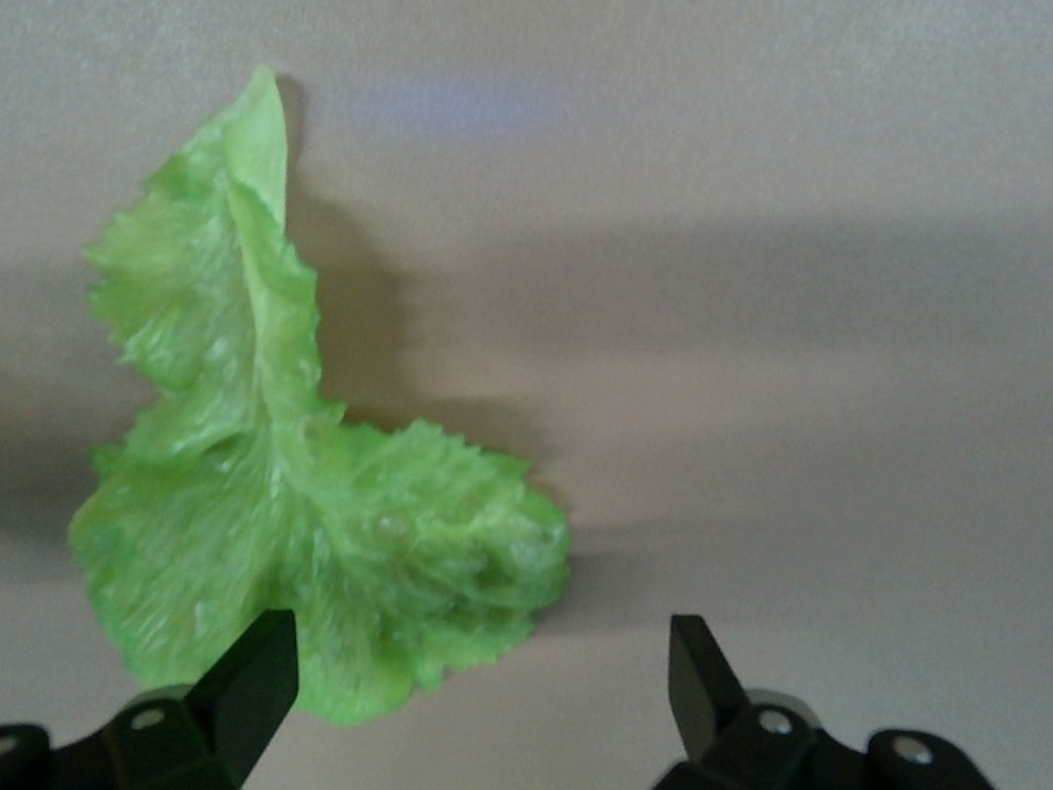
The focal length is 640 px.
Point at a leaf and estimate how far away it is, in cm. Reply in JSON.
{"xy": [280, 494], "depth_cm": 15.9}
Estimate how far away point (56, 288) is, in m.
0.15
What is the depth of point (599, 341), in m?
0.16
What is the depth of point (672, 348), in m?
0.16
